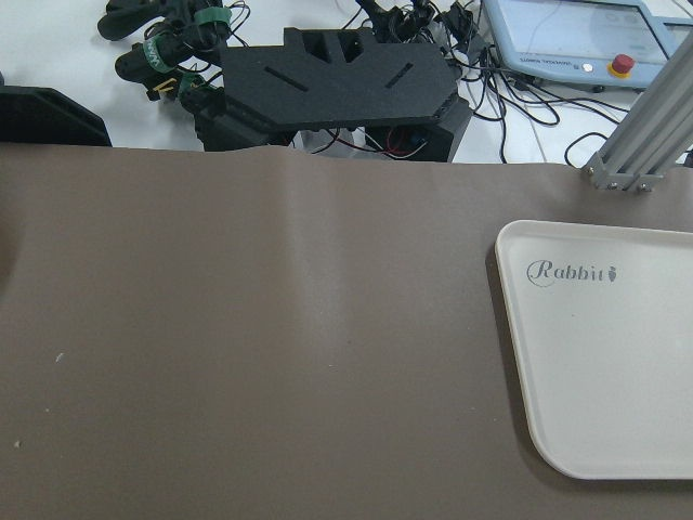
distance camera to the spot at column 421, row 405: 36.7 cm
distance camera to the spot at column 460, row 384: 37.9 cm
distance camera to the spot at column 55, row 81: 63.7 cm
